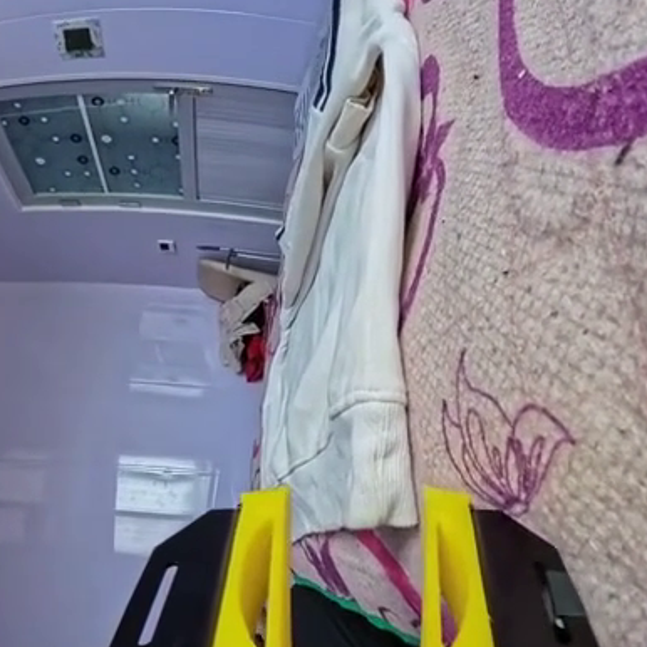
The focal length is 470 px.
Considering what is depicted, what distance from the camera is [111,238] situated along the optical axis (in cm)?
292.0

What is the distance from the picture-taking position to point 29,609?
7.774 feet

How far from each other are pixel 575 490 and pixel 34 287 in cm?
393.7

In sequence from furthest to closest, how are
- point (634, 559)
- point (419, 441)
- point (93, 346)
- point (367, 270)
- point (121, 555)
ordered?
point (93, 346)
point (121, 555)
point (367, 270)
point (419, 441)
point (634, 559)

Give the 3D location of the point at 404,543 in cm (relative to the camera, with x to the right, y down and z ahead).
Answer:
(4.0, 10.6, 21.2)

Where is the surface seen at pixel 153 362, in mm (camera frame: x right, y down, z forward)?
(-1163, 221, 3187)

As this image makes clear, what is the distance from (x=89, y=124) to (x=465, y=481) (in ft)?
8.17

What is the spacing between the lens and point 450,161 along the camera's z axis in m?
0.24

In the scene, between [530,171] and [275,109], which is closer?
[530,171]

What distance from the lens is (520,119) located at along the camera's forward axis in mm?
156

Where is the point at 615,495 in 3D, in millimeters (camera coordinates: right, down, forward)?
(69, 35, 93)

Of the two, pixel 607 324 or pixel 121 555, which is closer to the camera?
pixel 607 324

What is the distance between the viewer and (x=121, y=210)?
8.749ft

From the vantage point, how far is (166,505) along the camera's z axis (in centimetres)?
277.9

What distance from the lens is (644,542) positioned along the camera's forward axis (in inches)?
3.25

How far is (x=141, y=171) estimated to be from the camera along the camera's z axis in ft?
8.03

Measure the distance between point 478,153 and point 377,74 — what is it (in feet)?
0.97

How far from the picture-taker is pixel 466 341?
0.16 metres

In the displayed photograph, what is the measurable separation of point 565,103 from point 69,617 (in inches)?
133.08

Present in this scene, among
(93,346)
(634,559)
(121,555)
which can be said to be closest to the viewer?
(634,559)

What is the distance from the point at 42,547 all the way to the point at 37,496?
33.6 centimetres

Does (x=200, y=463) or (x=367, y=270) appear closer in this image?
(x=367, y=270)

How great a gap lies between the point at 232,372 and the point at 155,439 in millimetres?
682
